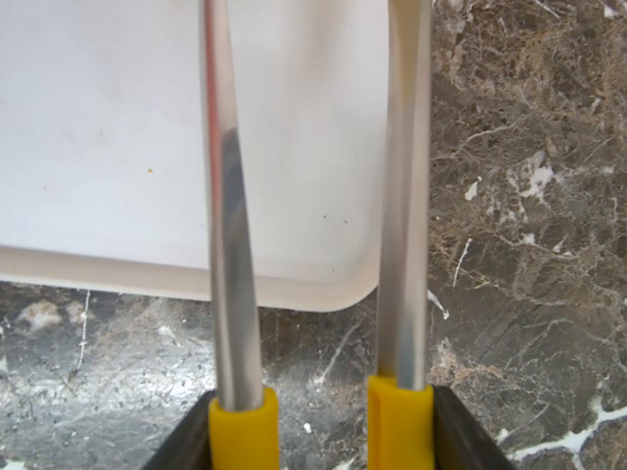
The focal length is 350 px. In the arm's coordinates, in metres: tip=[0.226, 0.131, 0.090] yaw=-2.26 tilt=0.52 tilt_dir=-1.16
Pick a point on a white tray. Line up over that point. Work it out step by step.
White tray: at (18, 161)
Going straight down, the gripper lands at: (329, 406)
Gap right in the image ≈ -0.111 m
Gap up in the image ≈ 0.067 m
Image right, in the arm's axes = (cos(yaw), sin(yaw)) = (cos(-2.26), sin(-2.26)) = (-0.636, -0.772)
Image up, in the arm's axes = (-sin(yaw), cos(yaw)) = (0.772, -0.636)
Move = gap right · image right + gap up · image up = -0.111 · (-0.636, -0.772) + 0.067 · (0.772, -0.636) = (0.122, 0.043) m
Goal = tip + move = (0.226, 0.131) + (0.122, 0.043) = (0.348, 0.174) m
Distance to move = √(0.122² + 0.043²) = 0.129 m
Lined up before moving (within 0.02 m)? 0.129 ≥ 0.02, so no
